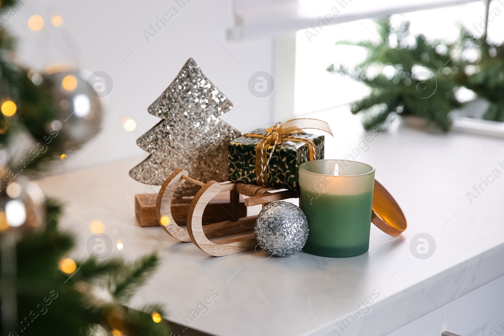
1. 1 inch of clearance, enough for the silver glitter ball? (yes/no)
No
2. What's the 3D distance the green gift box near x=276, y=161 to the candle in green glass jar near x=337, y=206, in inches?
3.3 inches
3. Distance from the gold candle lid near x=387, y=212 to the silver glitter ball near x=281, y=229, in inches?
5.6 inches
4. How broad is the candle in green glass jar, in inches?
2.7 inches
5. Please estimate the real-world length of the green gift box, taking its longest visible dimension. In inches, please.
3.9 inches
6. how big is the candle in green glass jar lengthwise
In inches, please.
3.8 inches
